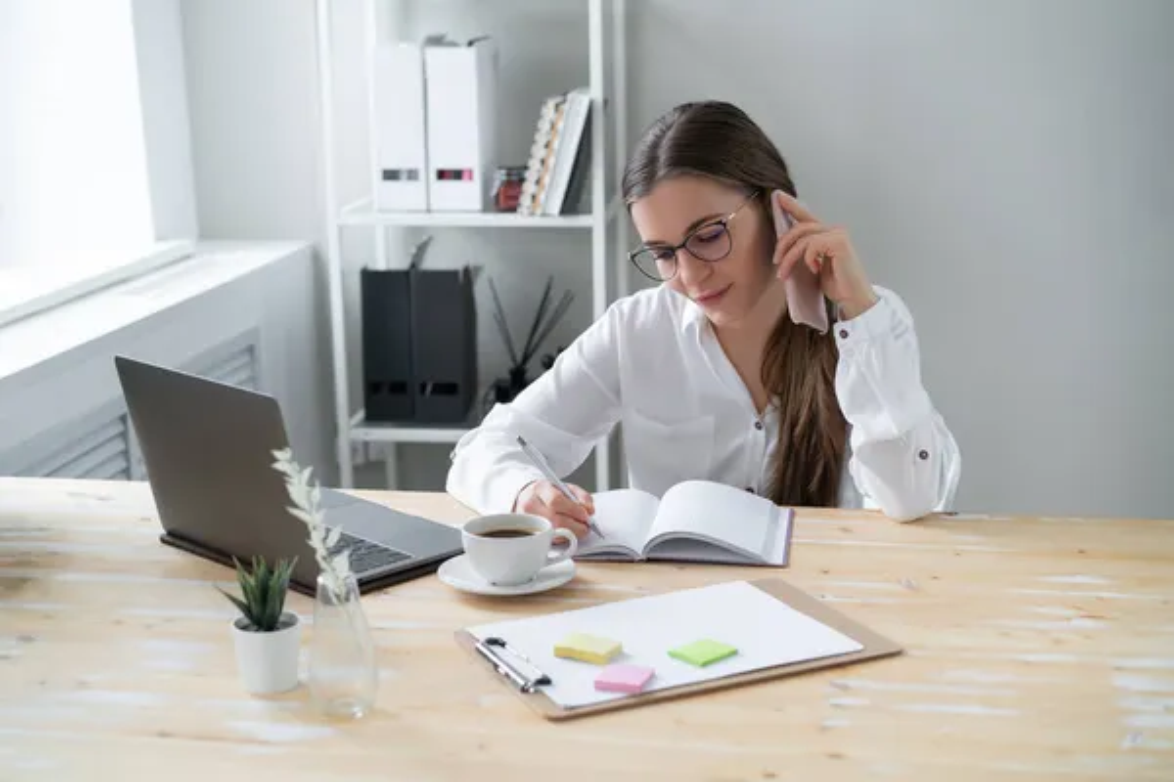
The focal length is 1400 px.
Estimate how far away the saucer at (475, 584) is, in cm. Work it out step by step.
Endpoints: (437, 573), (574, 578)
Actual span ≈ 14.3 cm
Apparent span = √((574 − 437)² + (578 − 573)²) = 137 px
Distance = focal length × actual span / apparent span = 1400 × 14.3 / 137 = 146.1 cm
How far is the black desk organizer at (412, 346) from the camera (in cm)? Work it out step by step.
Endpoints: (419, 268), (419, 425)
Actual span ≈ 34.0 cm
Apparent span = 425 − 268 = 157 px
Distance = focal length × actual span / apparent span = 1400 × 34.0 / 157 = 303.2 cm
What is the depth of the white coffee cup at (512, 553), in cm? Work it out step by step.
Endpoints: (463, 547), (576, 547)
Actual span ≈ 11.6 cm
Apparent span = 576 − 463 = 113 px
Distance = focal length × actual span / apparent span = 1400 × 11.6 / 113 = 143.7 cm
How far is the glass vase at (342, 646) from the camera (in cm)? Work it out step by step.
Endpoints: (350, 574), (350, 718)
Actual span ≈ 11.9 cm
Apparent span = 718 − 574 = 144 px
Distance = focal length × actual span / apparent span = 1400 × 11.9 / 144 = 115.7 cm
